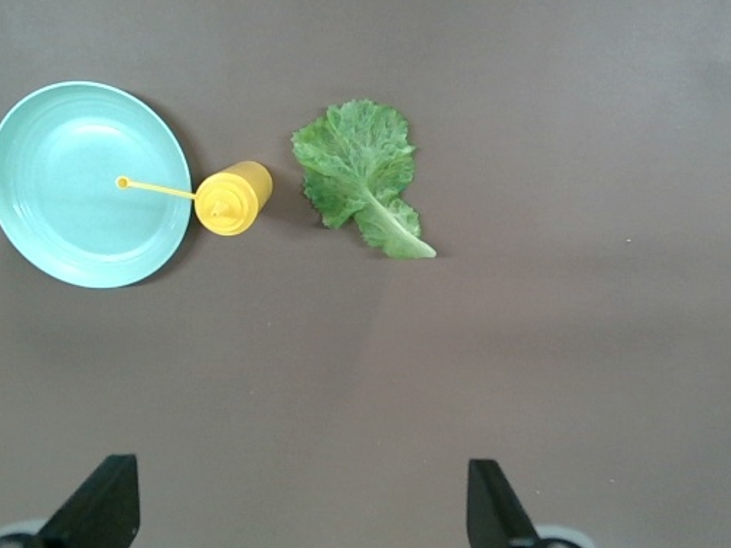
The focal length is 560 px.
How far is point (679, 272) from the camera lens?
1.940 feet

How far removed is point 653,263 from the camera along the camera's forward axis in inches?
23.16

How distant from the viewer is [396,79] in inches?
21.12

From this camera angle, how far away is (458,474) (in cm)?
64.6

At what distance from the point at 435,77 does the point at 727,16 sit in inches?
10.87

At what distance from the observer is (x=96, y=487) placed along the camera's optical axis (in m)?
0.128

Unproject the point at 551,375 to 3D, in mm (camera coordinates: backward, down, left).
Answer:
(-617, 110, -201)

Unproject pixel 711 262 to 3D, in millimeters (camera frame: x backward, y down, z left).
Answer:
(-589, -12, -357)

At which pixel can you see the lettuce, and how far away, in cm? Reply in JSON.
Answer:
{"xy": [362, 175], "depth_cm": 53.5}

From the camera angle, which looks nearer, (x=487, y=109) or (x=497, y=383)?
(x=487, y=109)

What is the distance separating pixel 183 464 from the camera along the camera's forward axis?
635mm

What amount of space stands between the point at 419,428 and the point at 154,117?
1.390ft

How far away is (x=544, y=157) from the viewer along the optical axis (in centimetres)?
55.8

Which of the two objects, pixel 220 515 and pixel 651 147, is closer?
pixel 651 147

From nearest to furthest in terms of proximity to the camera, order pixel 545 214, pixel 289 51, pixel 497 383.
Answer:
1. pixel 289 51
2. pixel 545 214
3. pixel 497 383

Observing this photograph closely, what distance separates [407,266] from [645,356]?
0.278 m

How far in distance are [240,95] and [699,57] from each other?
439 mm

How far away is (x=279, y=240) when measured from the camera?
57.4cm
